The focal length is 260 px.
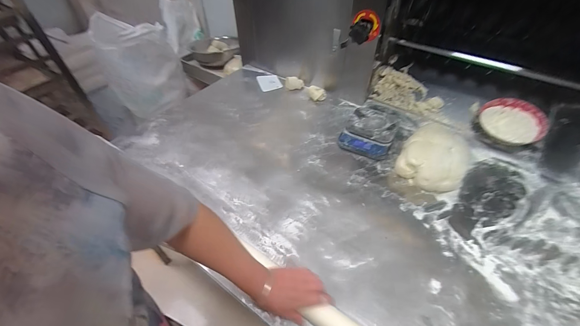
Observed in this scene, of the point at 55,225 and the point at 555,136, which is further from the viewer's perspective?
the point at 555,136

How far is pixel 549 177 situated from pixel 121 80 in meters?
1.839

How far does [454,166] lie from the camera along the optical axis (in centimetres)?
68.4

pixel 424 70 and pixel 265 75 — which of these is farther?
pixel 265 75

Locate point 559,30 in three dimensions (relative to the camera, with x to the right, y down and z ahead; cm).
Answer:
(70.5, -34.6, 68.8)

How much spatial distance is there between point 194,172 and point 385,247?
54.4 centimetres

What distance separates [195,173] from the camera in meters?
0.754

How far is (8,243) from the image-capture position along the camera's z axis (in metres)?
0.154

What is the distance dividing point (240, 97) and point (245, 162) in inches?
13.50

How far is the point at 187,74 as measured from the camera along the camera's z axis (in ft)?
5.746

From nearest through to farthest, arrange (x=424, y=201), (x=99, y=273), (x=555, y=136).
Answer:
(x=99, y=273) < (x=424, y=201) < (x=555, y=136)

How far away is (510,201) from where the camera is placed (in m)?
0.697

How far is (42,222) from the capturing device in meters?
0.172

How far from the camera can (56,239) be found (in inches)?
6.84

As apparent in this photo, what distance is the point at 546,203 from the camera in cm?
68.8

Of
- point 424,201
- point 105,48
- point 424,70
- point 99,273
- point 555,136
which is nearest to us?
point 99,273

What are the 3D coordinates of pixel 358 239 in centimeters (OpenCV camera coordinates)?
(16.0, 18.0, 61.8)

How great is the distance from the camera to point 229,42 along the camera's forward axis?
5.835 ft

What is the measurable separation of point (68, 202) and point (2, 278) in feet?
0.184

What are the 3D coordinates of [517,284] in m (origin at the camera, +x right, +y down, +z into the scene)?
(0.476, 0.254, 0.550)

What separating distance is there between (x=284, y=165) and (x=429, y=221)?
0.411 m

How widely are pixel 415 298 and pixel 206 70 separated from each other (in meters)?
1.607

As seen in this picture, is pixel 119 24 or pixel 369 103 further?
pixel 119 24
